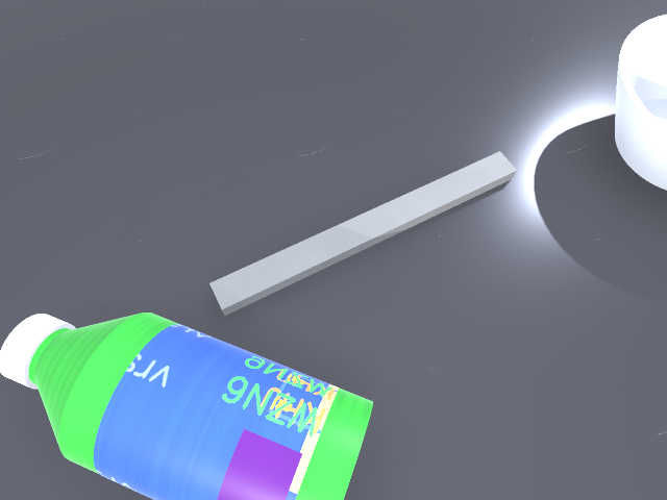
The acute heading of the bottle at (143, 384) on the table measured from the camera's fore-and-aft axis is 72°.
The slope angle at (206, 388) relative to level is 17°.
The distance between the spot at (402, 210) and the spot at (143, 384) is 16.8 centimeters.
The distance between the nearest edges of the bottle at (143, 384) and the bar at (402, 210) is 2.5 centimeters.
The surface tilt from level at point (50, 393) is 47°.
